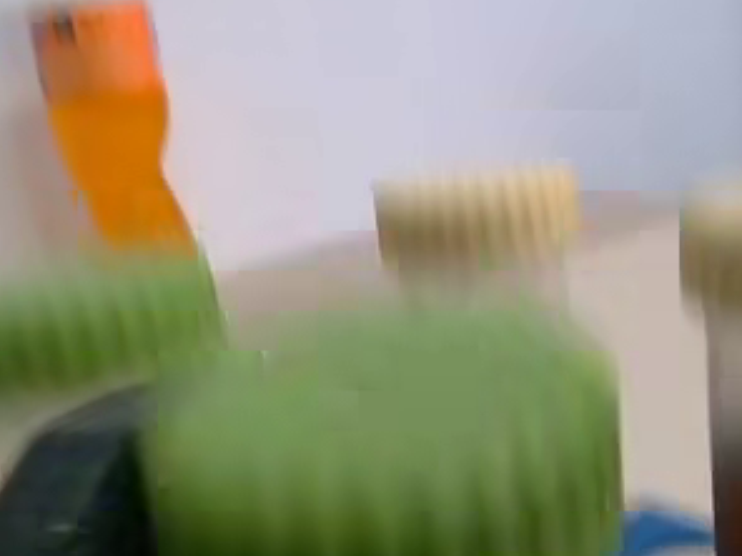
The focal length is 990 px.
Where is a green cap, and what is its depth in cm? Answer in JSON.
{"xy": [392, 484], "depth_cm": 6.6}
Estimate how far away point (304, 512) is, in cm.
6.6
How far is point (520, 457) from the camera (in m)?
0.072
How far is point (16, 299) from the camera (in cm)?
10.9
